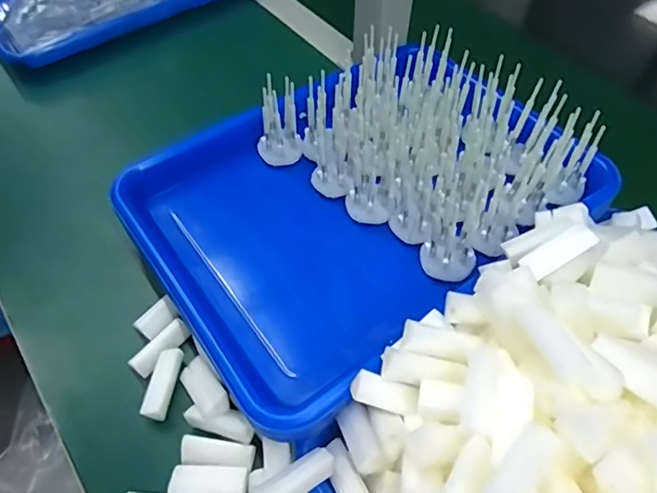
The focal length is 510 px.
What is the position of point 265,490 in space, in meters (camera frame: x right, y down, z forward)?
(-0.034, 0.134, 0.279)

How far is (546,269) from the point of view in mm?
313

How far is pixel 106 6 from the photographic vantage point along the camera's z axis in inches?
23.09

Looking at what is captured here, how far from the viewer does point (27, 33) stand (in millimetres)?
588

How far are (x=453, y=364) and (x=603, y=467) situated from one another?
3.34 inches

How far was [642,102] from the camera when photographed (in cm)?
131.2

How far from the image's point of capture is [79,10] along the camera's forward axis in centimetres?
59.3

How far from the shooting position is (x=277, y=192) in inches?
17.18

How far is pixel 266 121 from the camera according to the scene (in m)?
0.422

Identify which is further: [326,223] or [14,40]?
[14,40]

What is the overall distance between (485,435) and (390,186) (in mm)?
201

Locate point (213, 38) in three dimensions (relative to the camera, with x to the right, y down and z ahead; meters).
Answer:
(-0.140, -0.254, 0.623)

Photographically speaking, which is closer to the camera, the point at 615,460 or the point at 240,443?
the point at 615,460

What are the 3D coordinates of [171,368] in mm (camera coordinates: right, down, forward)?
(-108, 84, 351)

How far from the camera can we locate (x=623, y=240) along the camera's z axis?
1.101ft

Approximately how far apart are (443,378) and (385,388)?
0.107 ft

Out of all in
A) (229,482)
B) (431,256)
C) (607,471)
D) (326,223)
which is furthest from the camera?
(326,223)

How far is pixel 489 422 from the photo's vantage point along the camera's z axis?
24.3cm

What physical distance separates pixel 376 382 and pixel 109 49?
1.711 ft

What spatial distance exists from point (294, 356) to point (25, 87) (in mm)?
444

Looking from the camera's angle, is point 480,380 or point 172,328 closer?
point 480,380

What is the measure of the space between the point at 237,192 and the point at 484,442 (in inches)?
10.96

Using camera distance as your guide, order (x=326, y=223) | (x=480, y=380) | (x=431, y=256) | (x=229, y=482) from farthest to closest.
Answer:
(x=326, y=223), (x=431, y=256), (x=229, y=482), (x=480, y=380)
